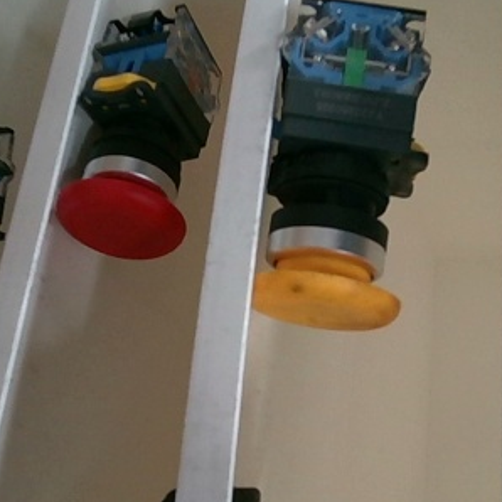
Query: Give me the range from the camera to the red-capped button.
(A) 0.09 m (B) 0.19 m
Result: (B)
Query: Jaw opening for the red-capped button?
(A) 0.06 m (B) 0.04 m
Result: (B)
